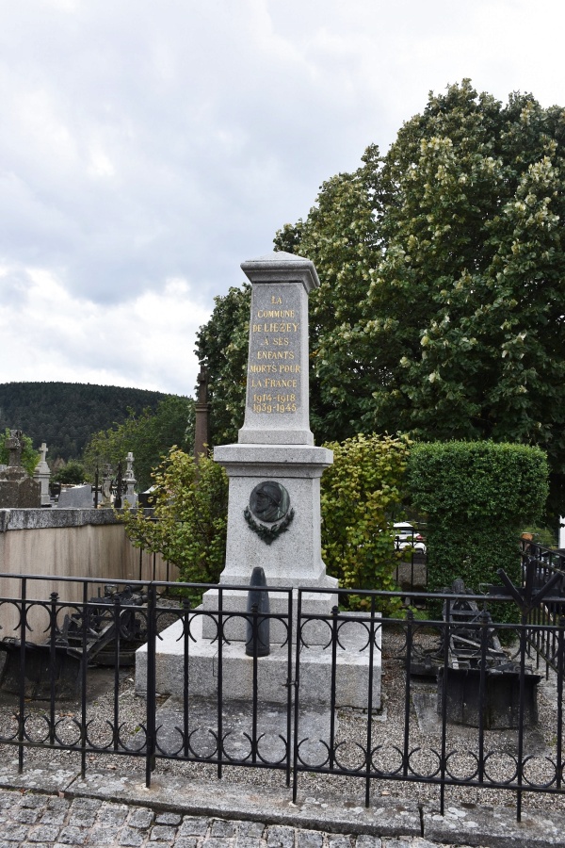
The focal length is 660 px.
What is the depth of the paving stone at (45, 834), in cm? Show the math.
Edge pixels: (29, 833), (58, 833)
Real span ≈ 14.9 cm
Span in pixels = 58 - 29 = 29 px
Depth = focal length × real span / span in pixels = 660 × 14.9 / 29 = 339.1 cm
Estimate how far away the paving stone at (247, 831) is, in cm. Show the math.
Edge pixels: (236, 830), (263, 830)
Real span ≈ 14.1 cm
Span in pixels = 263 - 236 = 27 px
Depth = focal length × real span / span in pixels = 660 × 14.1 / 27 = 344.7 cm
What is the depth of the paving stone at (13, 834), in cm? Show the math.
Edge pixels: (0, 834), (27, 834)
Real span ≈ 13.9 cm
Span in pixels = 27 - 0 = 27 px
Depth = focal length × real span / span in pixels = 660 × 13.9 / 27 = 339.8 cm
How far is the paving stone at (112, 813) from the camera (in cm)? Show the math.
Edge pixels: (96, 814), (128, 814)
Real span ≈ 16.6 cm
Span in pixels = 128 - 96 = 32 px
Depth = focal length × real span / span in pixels = 660 × 16.6 / 32 = 342.4 cm
